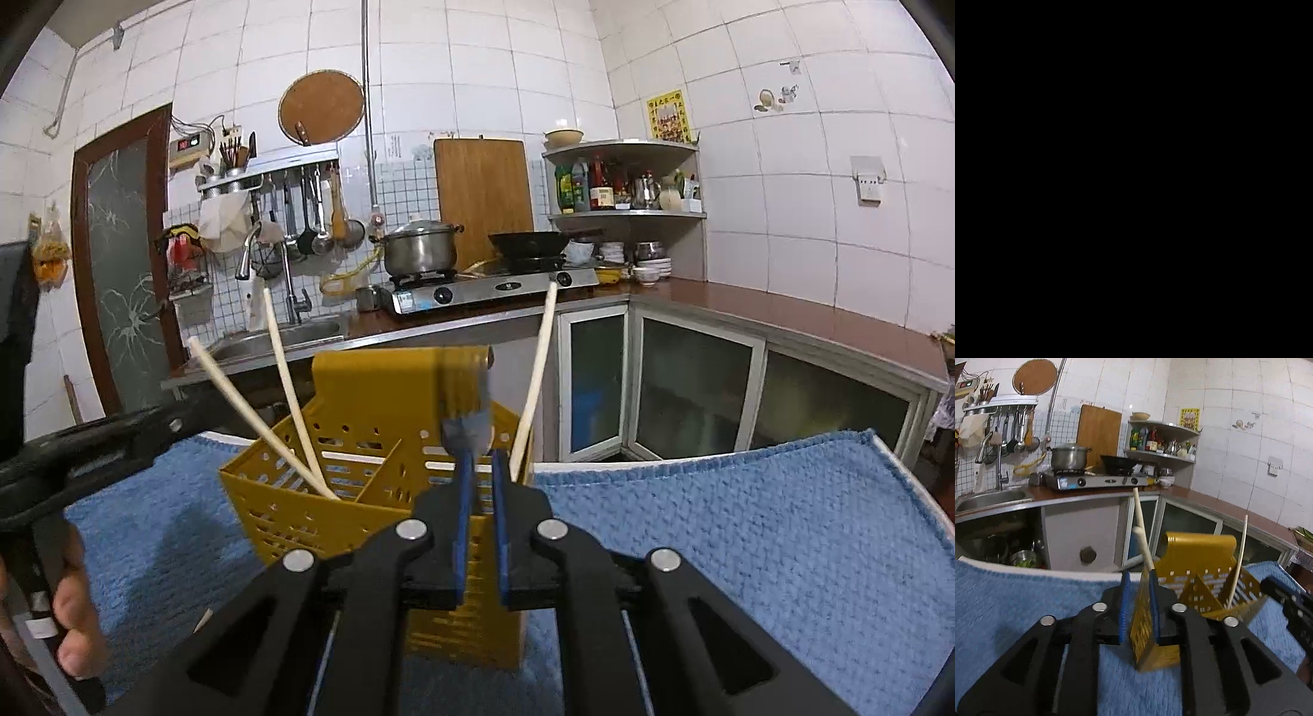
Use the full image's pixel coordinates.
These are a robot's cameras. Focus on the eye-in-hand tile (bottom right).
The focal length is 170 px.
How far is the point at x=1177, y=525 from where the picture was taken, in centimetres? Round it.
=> around 130 cm
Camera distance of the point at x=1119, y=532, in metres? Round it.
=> around 1.27 m
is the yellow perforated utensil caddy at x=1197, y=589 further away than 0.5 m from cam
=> no
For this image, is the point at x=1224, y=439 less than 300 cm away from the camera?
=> yes
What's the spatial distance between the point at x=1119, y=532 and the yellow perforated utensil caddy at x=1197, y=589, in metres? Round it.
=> around 1.10 m
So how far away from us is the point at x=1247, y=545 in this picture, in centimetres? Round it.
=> around 94 cm
